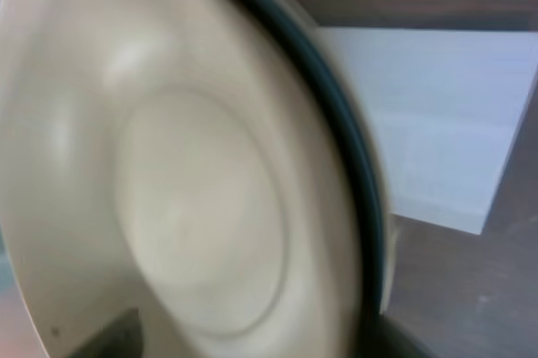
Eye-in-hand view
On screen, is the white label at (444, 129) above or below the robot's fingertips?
above

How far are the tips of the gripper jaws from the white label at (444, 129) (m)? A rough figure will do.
0.11

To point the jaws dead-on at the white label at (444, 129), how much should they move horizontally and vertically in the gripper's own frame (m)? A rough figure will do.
right 0.08, then up 0.04

